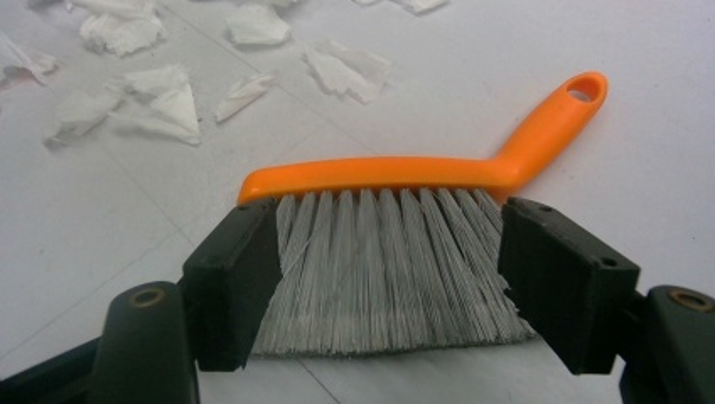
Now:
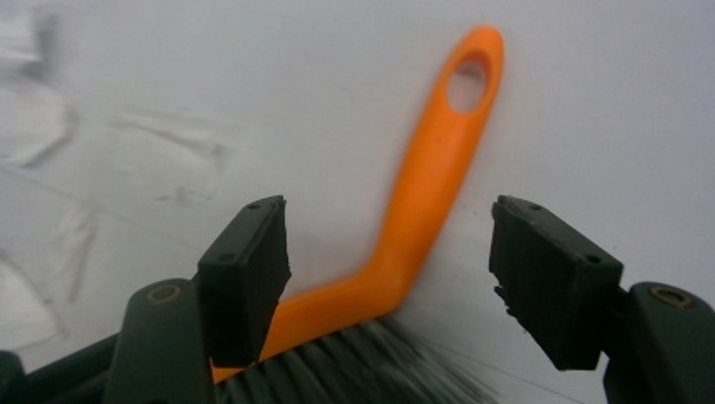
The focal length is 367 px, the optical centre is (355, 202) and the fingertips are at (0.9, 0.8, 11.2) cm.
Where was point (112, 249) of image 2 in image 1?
[271, 107]
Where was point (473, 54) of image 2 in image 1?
[587, 80]
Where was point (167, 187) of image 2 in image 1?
[336, 88]
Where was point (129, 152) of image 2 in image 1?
[317, 64]
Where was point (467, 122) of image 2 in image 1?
[581, 105]
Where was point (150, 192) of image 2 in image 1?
[322, 85]
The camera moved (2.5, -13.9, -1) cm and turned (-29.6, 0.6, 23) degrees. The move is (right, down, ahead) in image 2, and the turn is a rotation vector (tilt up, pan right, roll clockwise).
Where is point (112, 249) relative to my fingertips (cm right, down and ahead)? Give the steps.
Same point in image 1: (271, 107)
Lens distortion: small
Without the rotation = (271, 107) rotated by (29.6, -0.6, -23) degrees = (156, -84)
Shift in y = -84 - 249 = -333 px
Pixels from centre = -84 - 202 = -286 px
Depth = (focal length * move down - pixels from centre * move ahead) / shift = (367 * (-13.9) - (-286) * (-1)) / (-333) = (-5101.3 - 286) / (-333) = -5387.3 / (-333) = 16.2 cm
Right of the camera ~ -10.9 cm
Down from the camera ~ 2.1 cm
From the fingertips = (right, down, depth) - fingertips = (-10.9, 2.1, 16.2) - (0.9, 0.8, 11.2) = (-11.8, 1.3, 5.0) cm
Would the fingertips close on that exact spot? no
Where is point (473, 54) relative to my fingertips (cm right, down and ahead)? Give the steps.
Same point in image 1: (587, 80)
Lens distortion: small
Without the rotation = (587, 80) rotated by (29.6, -0.6, -23) degrees = (551, -348)
Shift in y = -348 - 54 = -402 px
Pixels from centre = -348 - 202 = -550 px
Depth = (focal length * move down - pixels from centre * move ahead) / shift = (367 * (-13.9) - (-550) * (-1)) / (-402) = (-5101.3 - 550) / (-402) = -5651.3 / (-402) = 14.1 cm
Right of the camera = (x - centre x) * depth / focal length = (473 - 355) * 14.1 / 367 = 4.5 cm
Down from the camera = (y - centre y) * depth / focal length = (54 - 202) * 14.1 / 367 = -5.7 cm
From the fingertips = (right, down, depth) - fingertips = (4.5, -5.7, 14.1) - (0.9, 0.8, 11.2) = (3.6, -6.5, 2.9) cm
Would the fingertips close on that exact spot? no
